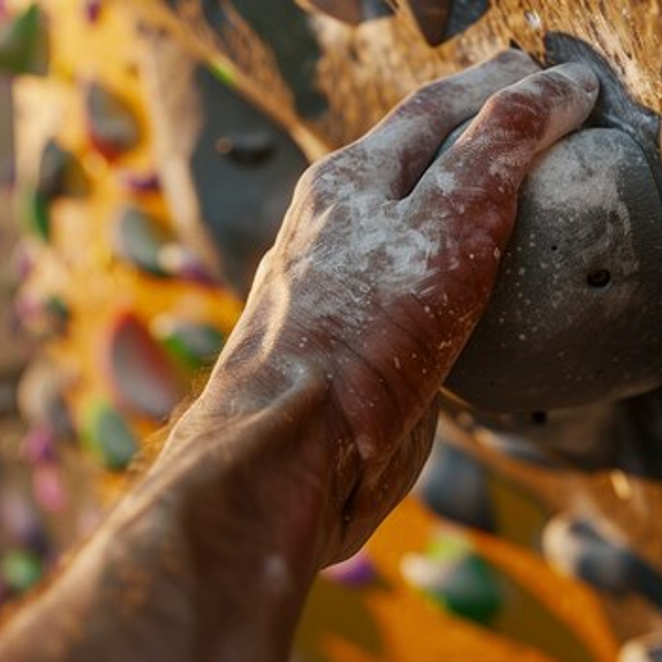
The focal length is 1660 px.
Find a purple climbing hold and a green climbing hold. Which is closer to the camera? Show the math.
Purple climbing hold: at (140, 370), depth ≈ 167.6 cm
Green climbing hold: at (455, 578), depth ≈ 133.5 cm
Depths: 133.5 < 167.6
Closer to the camera: green climbing hold
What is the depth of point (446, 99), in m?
0.94
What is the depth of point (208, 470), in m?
0.75
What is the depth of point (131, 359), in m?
1.68
